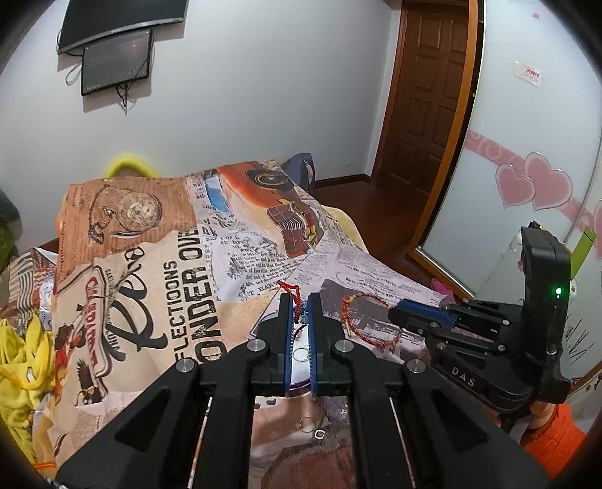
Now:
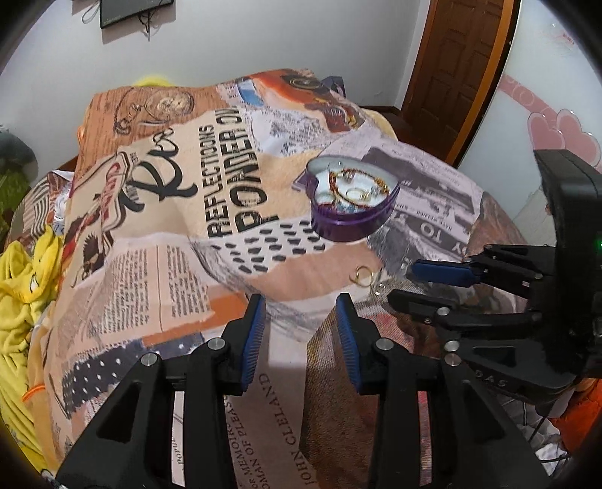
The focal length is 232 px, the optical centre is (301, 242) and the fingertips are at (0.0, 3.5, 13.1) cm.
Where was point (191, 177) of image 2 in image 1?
[161, 325]
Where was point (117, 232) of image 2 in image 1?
[108, 381]
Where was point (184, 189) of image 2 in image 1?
[156, 338]
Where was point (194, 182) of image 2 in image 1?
[164, 333]
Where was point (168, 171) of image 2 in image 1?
[140, 317]
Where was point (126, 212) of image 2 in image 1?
[112, 361]
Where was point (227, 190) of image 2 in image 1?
[192, 346]
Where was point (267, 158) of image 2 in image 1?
[226, 307]
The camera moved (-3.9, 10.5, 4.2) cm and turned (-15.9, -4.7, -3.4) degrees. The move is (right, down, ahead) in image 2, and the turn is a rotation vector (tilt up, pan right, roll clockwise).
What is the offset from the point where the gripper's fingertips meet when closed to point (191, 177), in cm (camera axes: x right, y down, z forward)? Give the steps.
In image 1: (161, 325)
Lens distortion: too large to triangulate
Depth ≈ 25.0 cm
Right of the camera ≈ -13.3 cm
Down from the camera ≈ -7.9 cm
From the fingertips = (right, down, depth) − fingertips = (-13.3, -7.9, 25.0) − (0.0, 3.5, 13.1) = (-13.3, -11.4, 11.9) cm
Between the fingers? no
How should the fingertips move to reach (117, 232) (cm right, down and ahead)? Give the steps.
In image 1: (108, 381)
Lens distortion: too large to triangulate
Depth ≈ 16.7 cm
Right of the camera ≈ -17.3 cm
Down from the camera ≈ -1.0 cm
From the fingertips = (right, down, depth) − fingertips = (-17.3, -1.0, 16.7) − (0.0, 3.5, 13.1) = (-17.3, -4.5, 3.6) cm
Between the fingers? no
